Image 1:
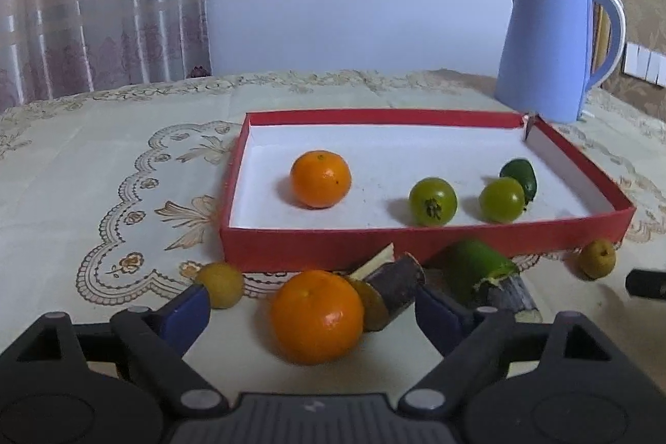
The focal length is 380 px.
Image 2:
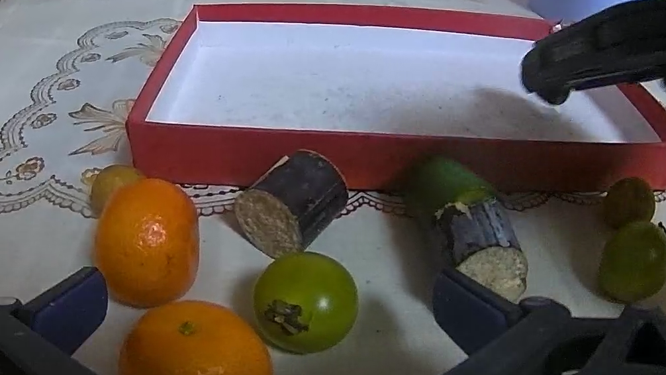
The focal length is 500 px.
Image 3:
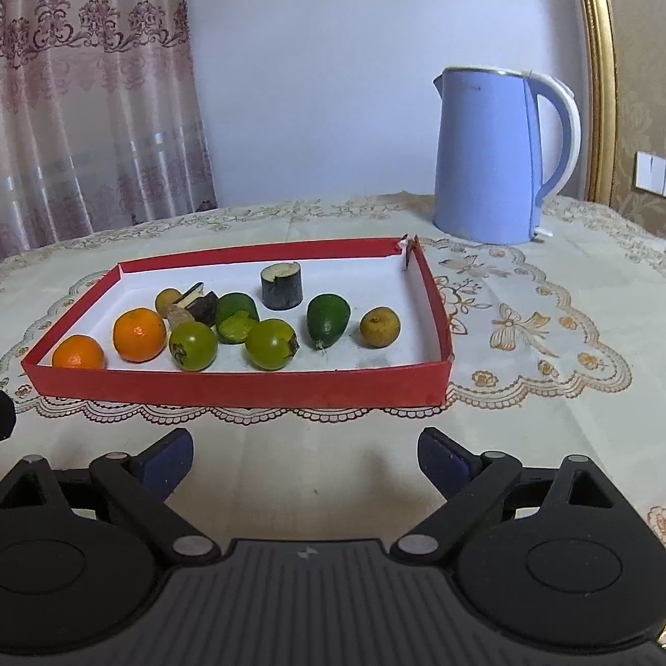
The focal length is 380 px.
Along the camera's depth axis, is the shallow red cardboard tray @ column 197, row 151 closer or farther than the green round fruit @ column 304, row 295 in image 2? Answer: Farther.
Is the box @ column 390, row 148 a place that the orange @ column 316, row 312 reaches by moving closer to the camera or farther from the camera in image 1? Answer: Farther.
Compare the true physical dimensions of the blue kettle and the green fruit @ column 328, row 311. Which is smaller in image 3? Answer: The green fruit.
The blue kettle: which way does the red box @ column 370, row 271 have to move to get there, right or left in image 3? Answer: Right.
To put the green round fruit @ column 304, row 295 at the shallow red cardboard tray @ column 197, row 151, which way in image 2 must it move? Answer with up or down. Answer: Up.
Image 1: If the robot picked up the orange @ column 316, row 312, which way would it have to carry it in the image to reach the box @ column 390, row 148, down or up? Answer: Up.
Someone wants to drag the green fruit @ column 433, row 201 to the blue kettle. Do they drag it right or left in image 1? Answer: Right.
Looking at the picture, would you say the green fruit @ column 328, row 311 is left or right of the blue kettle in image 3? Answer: Left.
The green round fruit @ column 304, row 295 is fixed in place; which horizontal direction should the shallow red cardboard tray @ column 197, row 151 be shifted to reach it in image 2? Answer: Right.
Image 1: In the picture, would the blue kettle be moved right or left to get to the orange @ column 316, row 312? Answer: Left.
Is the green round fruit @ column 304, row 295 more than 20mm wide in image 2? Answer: Yes.
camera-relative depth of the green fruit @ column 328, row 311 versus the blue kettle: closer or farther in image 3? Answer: Closer.
